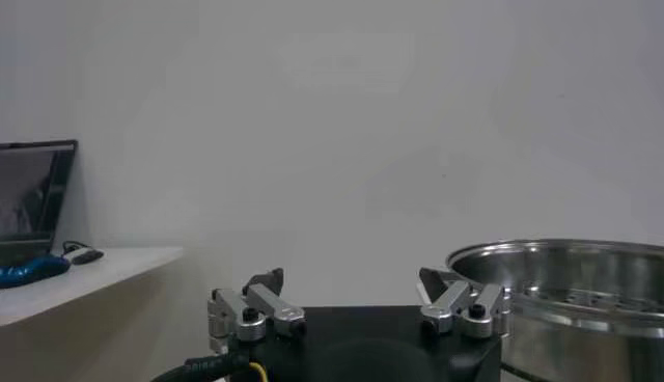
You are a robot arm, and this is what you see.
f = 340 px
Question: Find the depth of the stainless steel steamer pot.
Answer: 0.256 m

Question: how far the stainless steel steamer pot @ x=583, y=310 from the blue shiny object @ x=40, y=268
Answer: 0.619 m

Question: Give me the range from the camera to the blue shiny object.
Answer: 0.456 m

